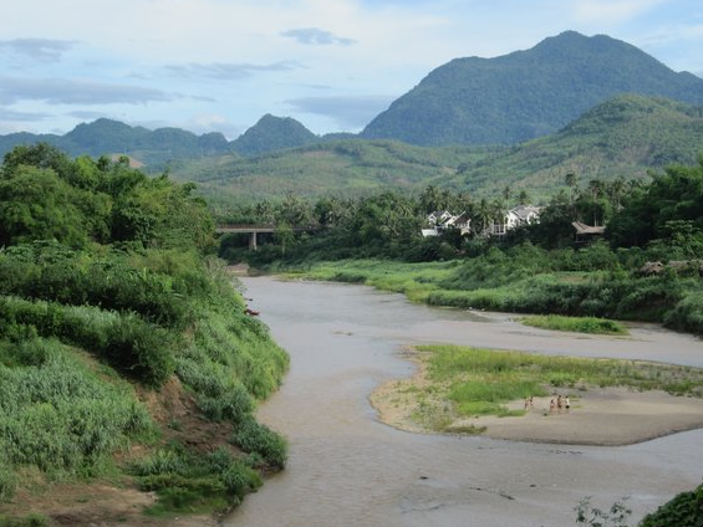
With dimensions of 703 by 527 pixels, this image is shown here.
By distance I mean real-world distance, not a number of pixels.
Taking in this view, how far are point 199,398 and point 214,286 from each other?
22459 millimetres

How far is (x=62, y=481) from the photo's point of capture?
20.9 m

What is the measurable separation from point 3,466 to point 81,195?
4439 cm

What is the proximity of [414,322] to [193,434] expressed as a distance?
46.5 meters

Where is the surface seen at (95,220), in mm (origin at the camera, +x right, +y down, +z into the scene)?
(-17420, -2916, 61907)

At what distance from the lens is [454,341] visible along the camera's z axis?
59.7 metres

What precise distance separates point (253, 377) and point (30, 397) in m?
15.3

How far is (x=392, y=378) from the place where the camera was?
4421 centimetres

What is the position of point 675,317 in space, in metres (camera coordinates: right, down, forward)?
(23.25, 3.89, 65.69)

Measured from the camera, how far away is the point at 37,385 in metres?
23.3

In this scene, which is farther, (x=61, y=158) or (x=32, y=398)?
(x=61, y=158)

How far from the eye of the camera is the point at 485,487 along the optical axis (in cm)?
2528

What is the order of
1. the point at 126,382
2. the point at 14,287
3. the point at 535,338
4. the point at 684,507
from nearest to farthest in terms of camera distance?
the point at 684,507
the point at 126,382
the point at 14,287
the point at 535,338

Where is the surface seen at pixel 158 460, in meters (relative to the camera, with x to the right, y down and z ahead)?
(-4.99, 5.10, 23.54)

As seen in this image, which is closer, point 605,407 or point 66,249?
point 605,407

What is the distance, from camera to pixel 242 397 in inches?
1204

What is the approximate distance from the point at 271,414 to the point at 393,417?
4656mm

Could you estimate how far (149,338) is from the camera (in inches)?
1085

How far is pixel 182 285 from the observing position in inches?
1600

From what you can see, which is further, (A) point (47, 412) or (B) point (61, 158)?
(B) point (61, 158)

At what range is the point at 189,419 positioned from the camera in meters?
27.5

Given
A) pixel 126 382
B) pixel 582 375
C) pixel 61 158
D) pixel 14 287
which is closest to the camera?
pixel 126 382

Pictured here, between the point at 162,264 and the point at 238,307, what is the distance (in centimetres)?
527
